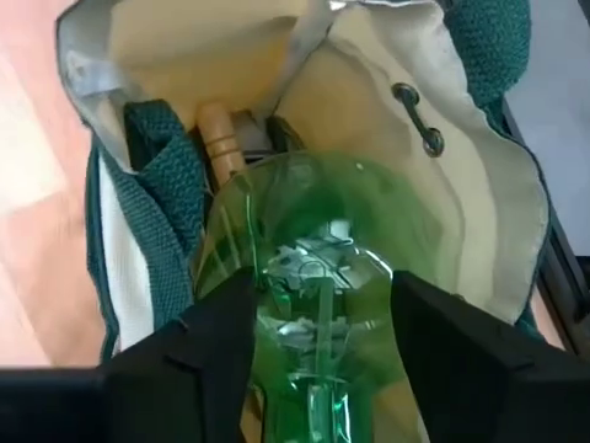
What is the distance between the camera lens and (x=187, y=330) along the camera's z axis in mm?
70

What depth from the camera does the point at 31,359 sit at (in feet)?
0.680

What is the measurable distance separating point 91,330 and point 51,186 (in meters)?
0.081

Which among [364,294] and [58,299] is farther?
[58,299]

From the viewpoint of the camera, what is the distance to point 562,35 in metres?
0.286

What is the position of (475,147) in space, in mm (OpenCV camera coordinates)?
(55, -23, 123)

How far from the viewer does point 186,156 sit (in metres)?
0.099

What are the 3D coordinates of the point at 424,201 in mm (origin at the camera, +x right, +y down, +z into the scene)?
(44, -7, 135)

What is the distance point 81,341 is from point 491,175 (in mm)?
211

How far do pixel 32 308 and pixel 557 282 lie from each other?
12.40 inches

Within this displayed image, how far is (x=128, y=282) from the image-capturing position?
0.351 ft

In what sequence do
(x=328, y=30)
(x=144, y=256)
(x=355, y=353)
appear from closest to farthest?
(x=144, y=256)
(x=355, y=353)
(x=328, y=30)

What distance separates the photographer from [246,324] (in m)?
0.088

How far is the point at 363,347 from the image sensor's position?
120 mm

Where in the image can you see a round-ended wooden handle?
(221, 133)

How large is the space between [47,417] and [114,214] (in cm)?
7.6

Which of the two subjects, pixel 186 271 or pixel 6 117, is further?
pixel 6 117

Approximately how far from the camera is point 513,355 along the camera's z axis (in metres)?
0.063
